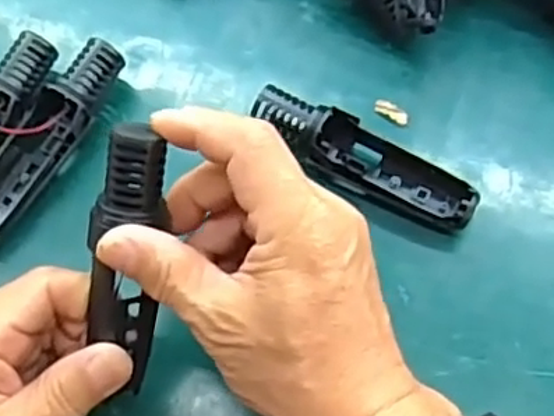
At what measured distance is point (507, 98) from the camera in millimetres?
439

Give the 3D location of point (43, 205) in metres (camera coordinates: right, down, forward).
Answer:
(-0.121, -0.001, 0.425)

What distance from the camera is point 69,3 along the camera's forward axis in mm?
481

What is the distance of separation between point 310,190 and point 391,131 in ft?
0.496

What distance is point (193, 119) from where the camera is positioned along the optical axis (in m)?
0.306

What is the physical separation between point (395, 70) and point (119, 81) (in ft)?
0.506

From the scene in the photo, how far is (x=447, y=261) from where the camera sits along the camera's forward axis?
401mm

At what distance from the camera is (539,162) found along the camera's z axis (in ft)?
1.376

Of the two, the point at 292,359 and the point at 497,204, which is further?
the point at 497,204

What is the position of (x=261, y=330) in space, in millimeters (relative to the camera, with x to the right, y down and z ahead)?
(-5, 43, 287)

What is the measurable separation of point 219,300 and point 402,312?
0.415 ft

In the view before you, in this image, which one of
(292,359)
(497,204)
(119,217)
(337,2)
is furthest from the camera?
(337,2)

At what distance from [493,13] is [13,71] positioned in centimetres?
26.9

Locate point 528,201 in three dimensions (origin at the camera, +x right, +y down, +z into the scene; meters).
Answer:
(0.129, -0.003, 0.410)

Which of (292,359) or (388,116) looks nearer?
(292,359)

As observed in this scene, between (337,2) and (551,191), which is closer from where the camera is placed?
(551,191)

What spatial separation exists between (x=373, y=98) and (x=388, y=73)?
0.063 ft

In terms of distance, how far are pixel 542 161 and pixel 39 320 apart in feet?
0.857

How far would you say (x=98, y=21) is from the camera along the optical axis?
1.556 ft

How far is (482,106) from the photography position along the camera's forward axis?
1.435ft

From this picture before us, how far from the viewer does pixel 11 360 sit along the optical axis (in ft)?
1.078

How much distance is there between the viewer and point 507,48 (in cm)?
45.2

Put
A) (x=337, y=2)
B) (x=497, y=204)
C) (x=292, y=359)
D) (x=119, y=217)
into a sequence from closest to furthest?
(x=292, y=359), (x=119, y=217), (x=497, y=204), (x=337, y=2)
